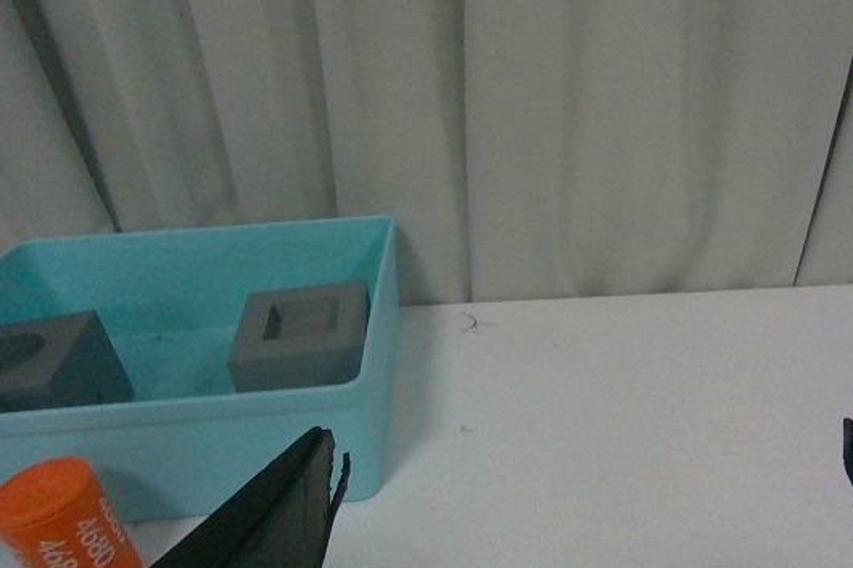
Which one, up or down in the camera frame, makes the tool point straight at the orange cylinder? Answer: down
how do i move the hand so it points straight at the blue box at pixel <173, 451>, left/right and up/down
[m] Answer: left 0.211, down 0.201
how far till the fingertips are even with the square-recess cube at pixel <298, 338>
[m] Number only. Answer: 0.283
